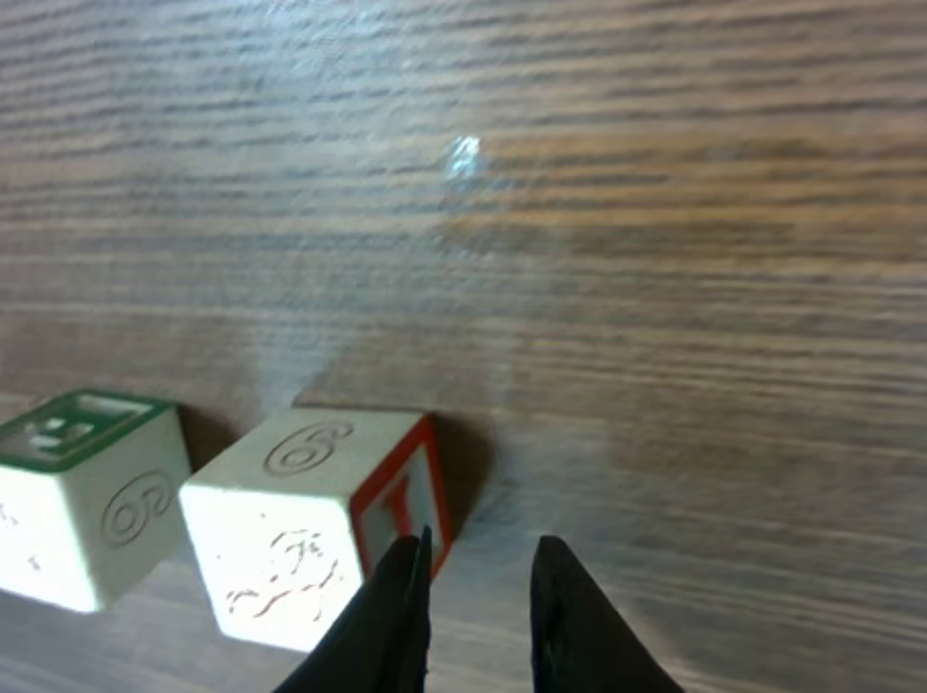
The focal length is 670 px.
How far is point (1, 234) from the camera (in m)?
0.139
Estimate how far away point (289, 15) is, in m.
0.101
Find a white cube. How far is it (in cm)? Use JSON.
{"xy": [320, 487], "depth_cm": 9.7}
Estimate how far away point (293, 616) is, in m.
0.101
